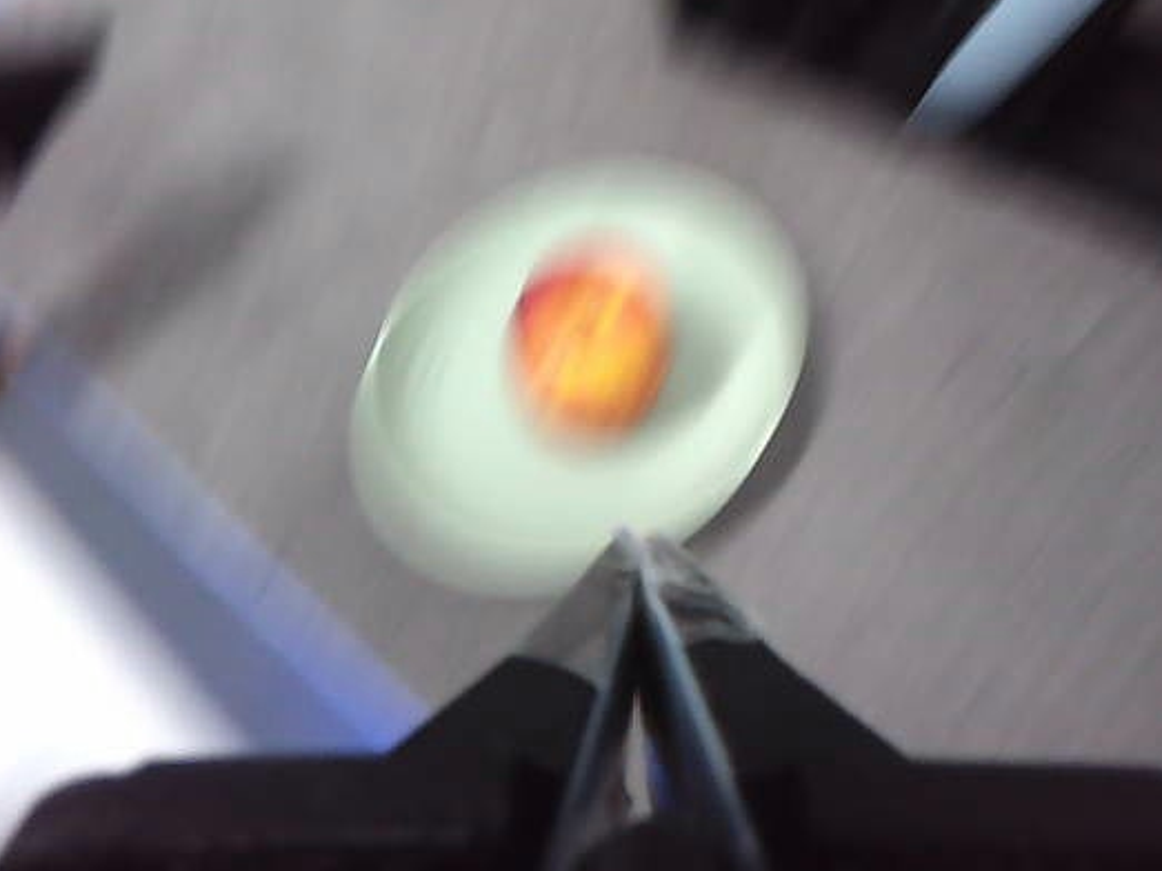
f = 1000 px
will need to grip the apple seen at column 589, row 341, how wide is it
Answer: To fit around the apple seen at column 589, row 341, the fingers should spread 0.07m.
how far away is the green plate seen at column 443, row 485 from the camera in this shot
Answer: Relative to the camera, the green plate seen at column 443, row 485 sits at a depth of 0.45m.
